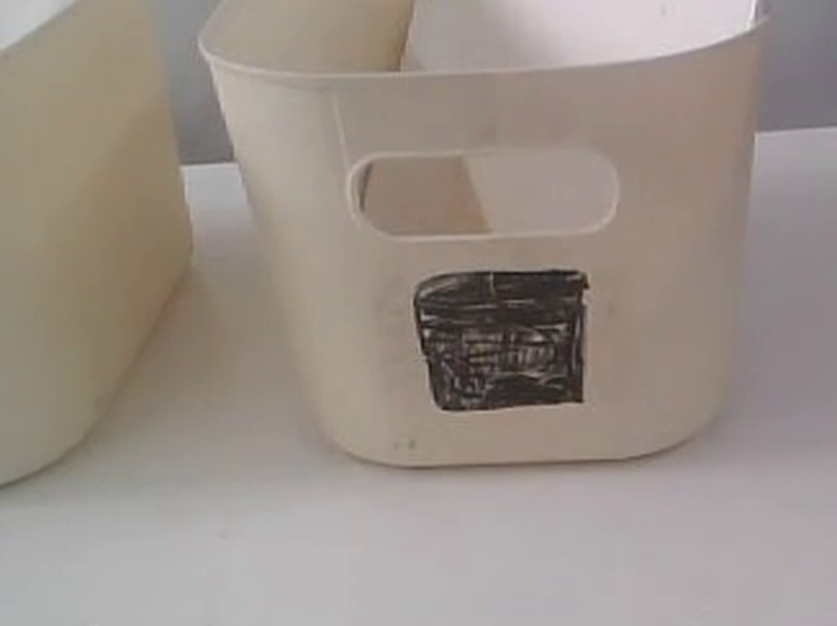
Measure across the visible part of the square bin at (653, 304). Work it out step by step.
Actual size ≈ 15.4 cm
Edges: (247, 192), (748, 192)
Size in the image = 748 - 247 = 501 px
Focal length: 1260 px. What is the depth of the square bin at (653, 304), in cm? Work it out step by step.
Depth = focal length * actual size / size in the image = 1260 * 15.4 / 501 = 38.7 cm
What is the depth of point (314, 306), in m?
0.408
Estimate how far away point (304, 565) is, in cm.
41.8
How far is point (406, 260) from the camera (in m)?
0.383
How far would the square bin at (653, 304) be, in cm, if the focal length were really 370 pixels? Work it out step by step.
Depth = focal length * actual size / size in the image = 370 * 15.4 / 501 = 11.4 cm
